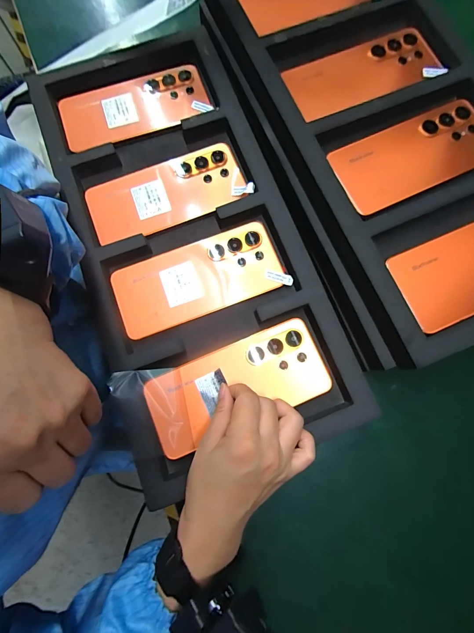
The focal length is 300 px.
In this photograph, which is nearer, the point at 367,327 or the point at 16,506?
the point at 16,506

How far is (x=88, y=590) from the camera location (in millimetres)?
261

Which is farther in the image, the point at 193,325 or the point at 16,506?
the point at 193,325

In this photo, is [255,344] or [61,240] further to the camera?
[255,344]

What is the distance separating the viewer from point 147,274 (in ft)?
1.014

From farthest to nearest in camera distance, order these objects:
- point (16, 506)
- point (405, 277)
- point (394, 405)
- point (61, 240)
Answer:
1. point (394, 405)
2. point (405, 277)
3. point (61, 240)
4. point (16, 506)

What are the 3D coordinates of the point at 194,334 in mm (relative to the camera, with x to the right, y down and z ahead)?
(-44, 19, 303)

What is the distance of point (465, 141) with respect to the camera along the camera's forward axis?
0.999 feet

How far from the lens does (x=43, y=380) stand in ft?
0.592

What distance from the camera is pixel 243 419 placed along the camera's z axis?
0.735 ft

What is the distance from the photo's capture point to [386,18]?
0.327 meters

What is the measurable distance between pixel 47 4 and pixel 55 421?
616 mm

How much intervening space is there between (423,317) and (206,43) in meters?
0.391

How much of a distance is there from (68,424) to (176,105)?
363 millimetres

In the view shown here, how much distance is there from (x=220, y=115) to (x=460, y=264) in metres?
0.290

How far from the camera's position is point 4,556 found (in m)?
0.172

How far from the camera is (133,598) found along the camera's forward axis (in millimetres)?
215

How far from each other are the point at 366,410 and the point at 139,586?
226mm

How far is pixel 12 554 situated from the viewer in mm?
176

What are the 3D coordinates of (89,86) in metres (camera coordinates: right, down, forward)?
(-0.174, -0.272, 0.352)

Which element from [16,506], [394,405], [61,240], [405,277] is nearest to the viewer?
[16,506]

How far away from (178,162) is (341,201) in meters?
0.184

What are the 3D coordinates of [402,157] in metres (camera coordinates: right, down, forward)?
(0.169, -0.162, 0.304)
